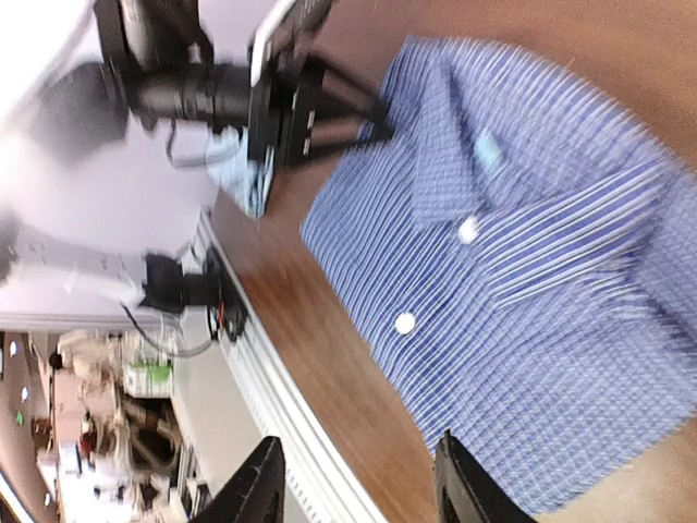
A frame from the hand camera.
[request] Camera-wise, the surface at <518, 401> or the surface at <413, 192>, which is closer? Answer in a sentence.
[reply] Measured from the camera, the closer of the surface at <518, 401> and the surface at <413, 192> is the surface at <518, 401>.
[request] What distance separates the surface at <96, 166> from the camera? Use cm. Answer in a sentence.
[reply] The picture puts the surface at <96, 166> at a depth of 54 cm.
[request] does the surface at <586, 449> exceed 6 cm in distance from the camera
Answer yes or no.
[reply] yes
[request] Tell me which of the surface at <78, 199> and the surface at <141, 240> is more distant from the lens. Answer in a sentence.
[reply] Of the surface at <78, 199> and the surface at <141, 240>, the one farther from the camera is the surface at <141, 240>.
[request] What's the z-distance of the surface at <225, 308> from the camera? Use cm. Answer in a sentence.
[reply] From the viewpoint of this photo, the surface at <225, 308> is 56 cm away.
